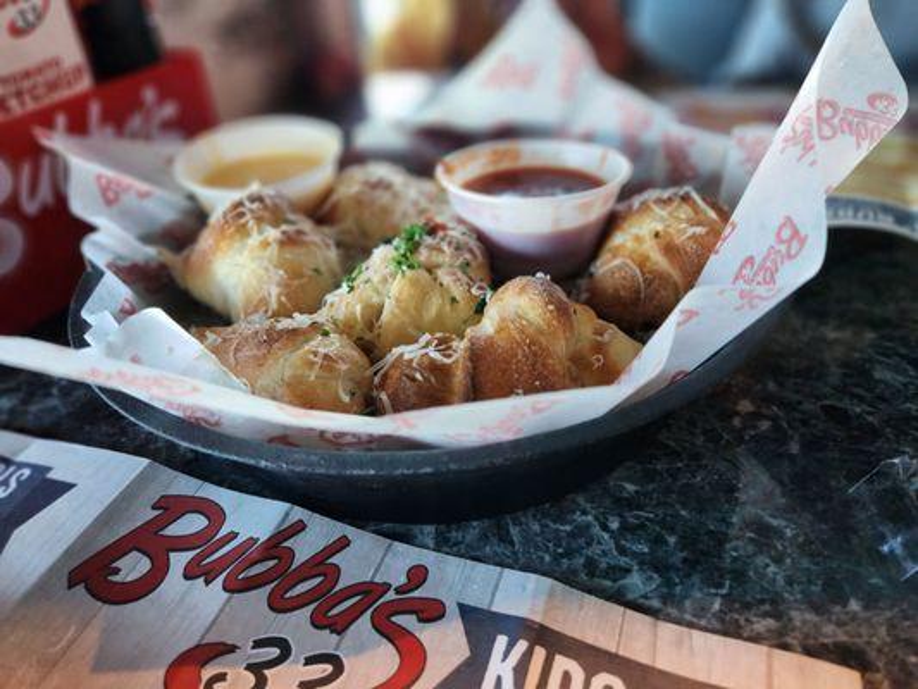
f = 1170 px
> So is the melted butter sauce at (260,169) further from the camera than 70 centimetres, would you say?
nope
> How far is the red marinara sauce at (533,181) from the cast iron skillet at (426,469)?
16.2 centimetres
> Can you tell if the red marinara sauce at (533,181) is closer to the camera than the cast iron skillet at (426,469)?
nope
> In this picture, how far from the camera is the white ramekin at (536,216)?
42.4 centimetres
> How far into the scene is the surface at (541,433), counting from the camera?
33.8 centimetres
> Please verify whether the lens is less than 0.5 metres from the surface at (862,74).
yep
